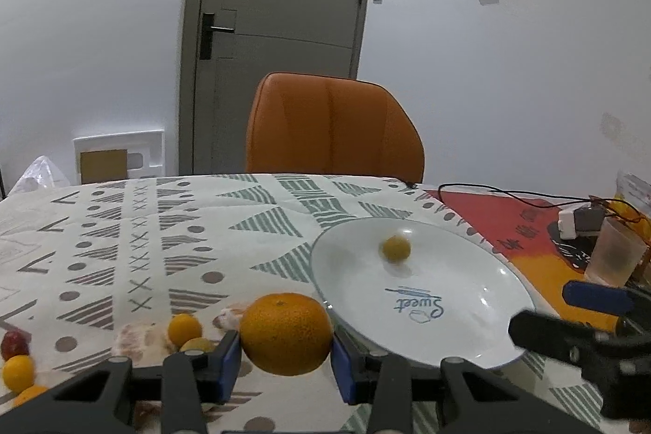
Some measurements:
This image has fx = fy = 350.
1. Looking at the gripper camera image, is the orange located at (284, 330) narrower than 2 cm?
no
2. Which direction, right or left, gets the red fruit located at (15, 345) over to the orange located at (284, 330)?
right
